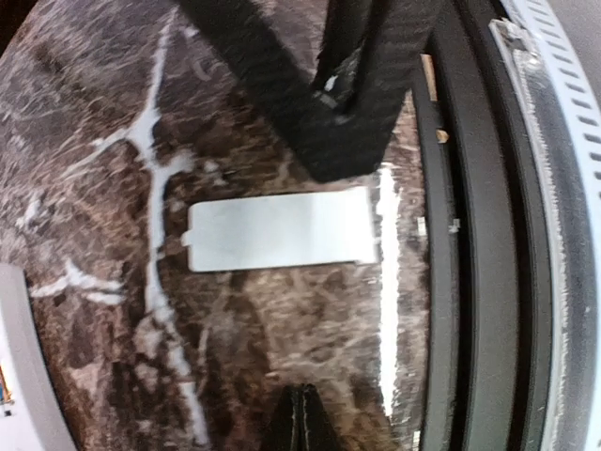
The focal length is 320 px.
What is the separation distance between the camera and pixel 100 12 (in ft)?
0.476

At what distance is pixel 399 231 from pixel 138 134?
0.360ft

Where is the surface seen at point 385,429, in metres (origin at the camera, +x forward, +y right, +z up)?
(0.092, 0.032, -0.069)

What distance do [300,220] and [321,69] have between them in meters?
0.050

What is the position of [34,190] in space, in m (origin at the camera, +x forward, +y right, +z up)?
(0.117, -0.121, 0.017)

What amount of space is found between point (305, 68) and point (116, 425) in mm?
162

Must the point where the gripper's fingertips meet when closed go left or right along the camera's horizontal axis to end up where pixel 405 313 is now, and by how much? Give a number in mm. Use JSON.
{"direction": "right", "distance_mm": 35}

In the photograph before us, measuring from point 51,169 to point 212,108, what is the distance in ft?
0.271

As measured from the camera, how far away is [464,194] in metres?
0.111

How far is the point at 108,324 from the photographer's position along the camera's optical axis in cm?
10.3

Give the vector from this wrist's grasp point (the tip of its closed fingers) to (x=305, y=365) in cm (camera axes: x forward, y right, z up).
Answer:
(0.6, 0.2, 0.9)

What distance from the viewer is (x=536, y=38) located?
0.424ft

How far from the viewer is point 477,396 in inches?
3.63

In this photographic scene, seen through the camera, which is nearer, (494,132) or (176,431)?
(176,431)

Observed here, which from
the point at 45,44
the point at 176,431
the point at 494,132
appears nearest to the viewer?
the point at 176,431

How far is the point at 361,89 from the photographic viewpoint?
0.052 metres

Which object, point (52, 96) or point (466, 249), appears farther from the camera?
point (52, 96)

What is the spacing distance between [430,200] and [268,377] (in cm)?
8.4

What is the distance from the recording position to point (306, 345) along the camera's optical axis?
10.0cm

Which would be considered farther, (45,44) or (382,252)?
(45,44)

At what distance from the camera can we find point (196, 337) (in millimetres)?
101

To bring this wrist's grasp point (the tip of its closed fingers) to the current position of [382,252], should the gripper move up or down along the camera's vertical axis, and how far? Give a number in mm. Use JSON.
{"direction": "up", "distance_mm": 45}

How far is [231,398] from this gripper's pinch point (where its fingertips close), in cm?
2.3

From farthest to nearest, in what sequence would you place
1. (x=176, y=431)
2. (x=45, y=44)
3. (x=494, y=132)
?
(x=45, y=44), (x=494, y=132), (x=176, y=431)

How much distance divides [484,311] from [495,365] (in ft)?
0.071

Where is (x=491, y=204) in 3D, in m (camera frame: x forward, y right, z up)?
(0.109, 0.078, 0.009)

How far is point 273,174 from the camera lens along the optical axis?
114 millimetres
